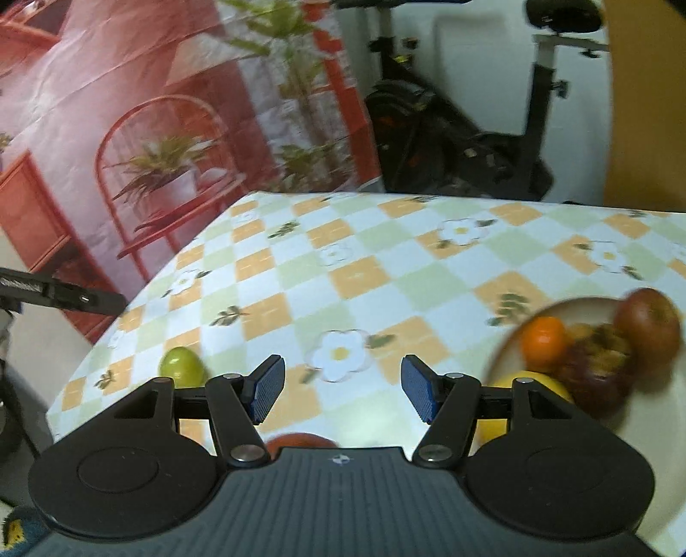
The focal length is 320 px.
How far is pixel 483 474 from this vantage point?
0.047 meters

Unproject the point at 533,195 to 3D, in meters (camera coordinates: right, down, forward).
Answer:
(0.586, -0.266, 0.820)

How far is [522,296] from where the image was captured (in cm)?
24.9

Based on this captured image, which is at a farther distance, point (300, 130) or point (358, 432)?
point (300, 130)

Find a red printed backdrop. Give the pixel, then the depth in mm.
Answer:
(129, 129), 633 mm

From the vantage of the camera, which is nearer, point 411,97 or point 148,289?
point 148,289

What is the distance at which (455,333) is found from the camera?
9.62 inches

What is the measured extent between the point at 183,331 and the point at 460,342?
0.984 ft

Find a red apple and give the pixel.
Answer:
(648, 326)

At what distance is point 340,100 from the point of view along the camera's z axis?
0.947m

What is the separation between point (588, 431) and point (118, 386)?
0.415 m

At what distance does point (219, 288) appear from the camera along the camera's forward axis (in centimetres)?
38.7

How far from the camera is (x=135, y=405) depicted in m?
0.069

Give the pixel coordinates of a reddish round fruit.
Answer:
(296, 441)

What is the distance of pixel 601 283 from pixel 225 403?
312 millimetres

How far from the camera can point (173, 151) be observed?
73.7 cm

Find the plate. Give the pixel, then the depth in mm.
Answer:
(510, 339), 197 mm

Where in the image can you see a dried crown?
[600, 369]

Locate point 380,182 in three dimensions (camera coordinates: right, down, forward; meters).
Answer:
(0.158, -0.392, 1.199)

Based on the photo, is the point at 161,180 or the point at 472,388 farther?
the point at 161,180

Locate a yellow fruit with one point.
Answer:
(553,385)

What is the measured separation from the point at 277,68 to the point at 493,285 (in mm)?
891

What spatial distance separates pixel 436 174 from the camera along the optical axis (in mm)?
1077
